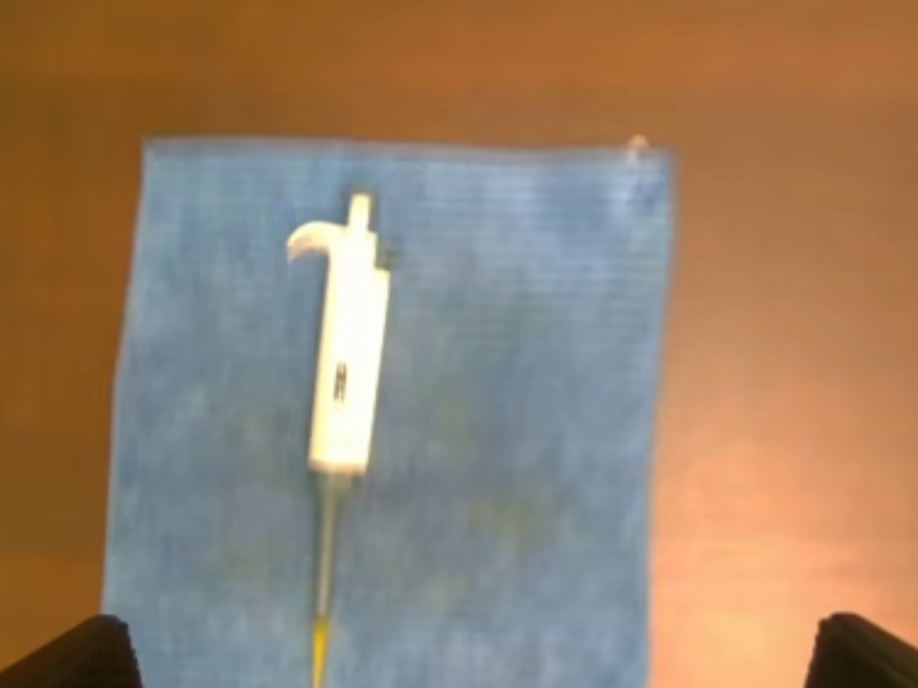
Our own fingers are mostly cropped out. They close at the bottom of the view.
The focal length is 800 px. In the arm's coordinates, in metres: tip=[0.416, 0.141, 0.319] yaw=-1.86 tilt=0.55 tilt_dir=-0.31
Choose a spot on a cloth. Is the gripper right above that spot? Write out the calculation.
Cloth: pixel (494, 531)
Going straight down, the gripper lands at: (486, 489)
Offset right in the image ≈ 0.005 m
Offset up in the image ≈ -0.023 m
Image right, in the arm's axes = (cos(yaw), sin(yaw)) = (cos(-1.86), sin(-1.86)) = (-0.285, -0.958)
Image up, in the arm's axes = (-sin(yaw), cos(yaw)) = (0.958, -0.285)
Move = offset right · image right + offset up · image up = 0.005 · (-0.285, -0.958) + (-0.023) · (0.958, -0.285) = (-0.023, 0.002) m
New position = tip + move = (0.416, 0.141) + (-0.023, 0.002) = (0.393, 0.143) m
Distance to move = √((-0.023)² + 0.002²) = 0.023 m
Lined up (within 0.02 m)? 0.023 ≥ 0.02, so no
